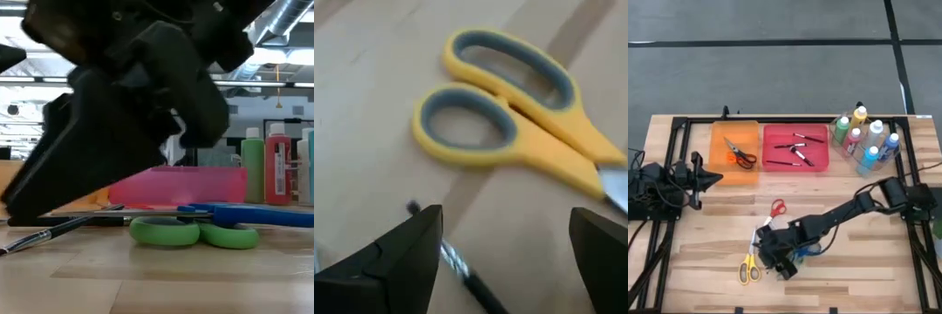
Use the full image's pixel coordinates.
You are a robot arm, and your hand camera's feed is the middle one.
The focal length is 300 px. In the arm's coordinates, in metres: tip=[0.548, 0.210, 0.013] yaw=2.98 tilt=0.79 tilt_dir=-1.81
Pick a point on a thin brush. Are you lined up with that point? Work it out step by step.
Thin brush: at (478, 288)
Where the gripper would land if it went straight down: (501, 229)
Gap right in the image ≈ -0.009 m
Gap up in the image ≈ -0.023 m
Image right, in the arm's axes = (cos(yaw), sin(yaw)) = (cos(2.98), sin(2.98)) = (-0.987, 0.161)
Image up, in the arm's axes = (-sin(yaw), cos(yaw)) = (-0.161, -0.987)
Move = gap right × image right + gap up × image up = -0.009 × (-0.987, 0.161) + (-0.023) × (-0.161, -0.987) = (0.013, 0.021) m
New position = tip + move = (0.548, 0.210) + (0.013, 0.021) = (0.561, 0.231) m
Distance to move = √(0.013² + 0.021²) = 0.025 m
Lined up (within 0.02 m)? 0.025 ≥ 0.02, so no
